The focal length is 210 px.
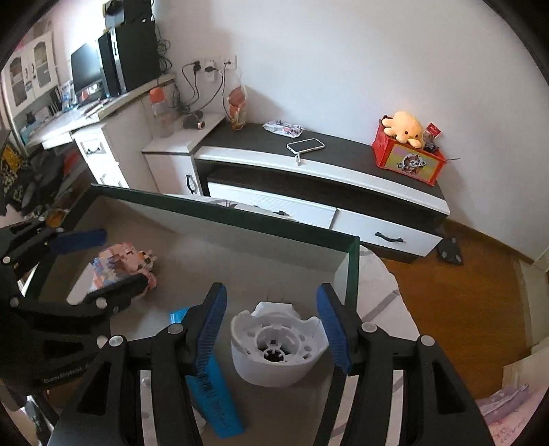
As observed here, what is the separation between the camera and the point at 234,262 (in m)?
0.183

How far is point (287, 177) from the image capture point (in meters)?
0.871

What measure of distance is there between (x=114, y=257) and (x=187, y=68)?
113.0cm

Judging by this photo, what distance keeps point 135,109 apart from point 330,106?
90.6 centimetres

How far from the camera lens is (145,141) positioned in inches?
32.71

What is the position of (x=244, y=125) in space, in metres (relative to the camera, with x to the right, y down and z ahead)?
(-0.130, -0.561, 0.974)

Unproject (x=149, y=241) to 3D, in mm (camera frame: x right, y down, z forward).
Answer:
(-123, 6, 192)

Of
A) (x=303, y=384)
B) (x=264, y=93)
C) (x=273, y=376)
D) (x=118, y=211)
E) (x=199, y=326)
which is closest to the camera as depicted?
(x=199, y=326)

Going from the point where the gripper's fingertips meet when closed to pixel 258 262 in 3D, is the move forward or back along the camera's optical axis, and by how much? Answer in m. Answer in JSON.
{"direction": "forward", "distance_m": 0.054}

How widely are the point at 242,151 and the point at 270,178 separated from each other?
0.170m

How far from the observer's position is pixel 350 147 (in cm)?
89.5

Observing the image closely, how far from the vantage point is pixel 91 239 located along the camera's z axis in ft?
0.437

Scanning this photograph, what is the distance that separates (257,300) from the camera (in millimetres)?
165

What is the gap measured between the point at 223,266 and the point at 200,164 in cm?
80.8

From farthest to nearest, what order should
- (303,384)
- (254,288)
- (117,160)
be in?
(117,160), (254,288), (303,384)

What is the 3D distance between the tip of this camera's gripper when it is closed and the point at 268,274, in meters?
0.048

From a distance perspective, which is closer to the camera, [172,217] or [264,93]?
[172,217]

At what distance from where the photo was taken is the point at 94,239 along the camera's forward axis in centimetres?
13.7

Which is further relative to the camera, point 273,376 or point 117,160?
point 117,160

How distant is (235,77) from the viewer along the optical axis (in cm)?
80.7

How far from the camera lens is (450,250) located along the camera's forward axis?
3.306ft

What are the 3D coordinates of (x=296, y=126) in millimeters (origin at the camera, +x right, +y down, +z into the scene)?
(132, -542, 946)

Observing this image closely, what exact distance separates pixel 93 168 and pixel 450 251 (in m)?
2.141

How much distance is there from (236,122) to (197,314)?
3.369ft

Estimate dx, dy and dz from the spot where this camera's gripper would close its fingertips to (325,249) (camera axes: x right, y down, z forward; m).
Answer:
(0.040, -0.026, 0.027)

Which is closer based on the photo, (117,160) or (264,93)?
(117,160)

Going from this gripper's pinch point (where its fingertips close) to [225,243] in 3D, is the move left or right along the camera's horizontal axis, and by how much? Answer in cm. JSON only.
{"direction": "left", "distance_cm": 4.0}
